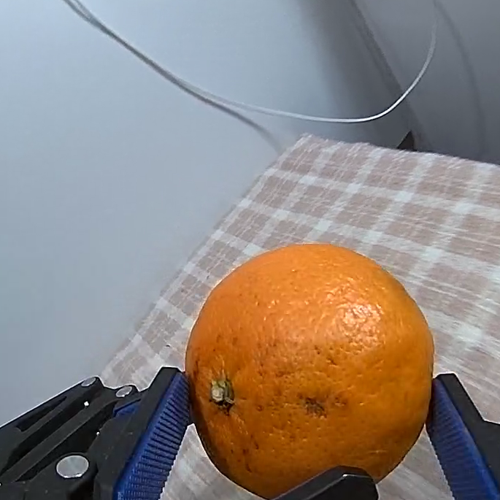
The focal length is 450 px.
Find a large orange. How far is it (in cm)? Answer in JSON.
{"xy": [309, 351], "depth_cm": 9.4}
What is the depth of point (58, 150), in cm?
30.8
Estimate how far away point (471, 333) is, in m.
0.211
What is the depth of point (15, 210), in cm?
29.6
